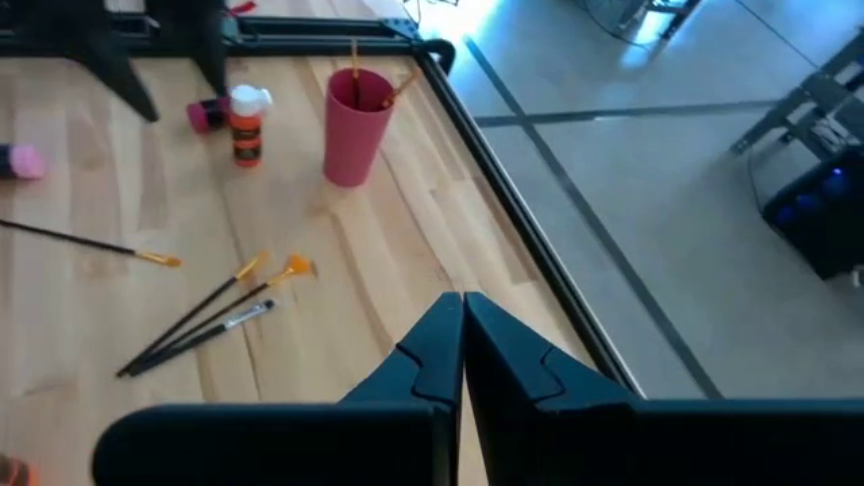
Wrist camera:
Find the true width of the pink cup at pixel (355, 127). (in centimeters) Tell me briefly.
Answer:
The width of the pink cup at pixel (355, 127) is 6.7 centimeters.
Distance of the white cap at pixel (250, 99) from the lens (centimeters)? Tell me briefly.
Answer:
The depth of the white cap at pixel (250, 99) is 46.4 centimeters.
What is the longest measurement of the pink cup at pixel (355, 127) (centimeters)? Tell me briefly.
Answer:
From one end to the other, the pink cup at pixel (355, 127) is roughly 13.7 centimeters.
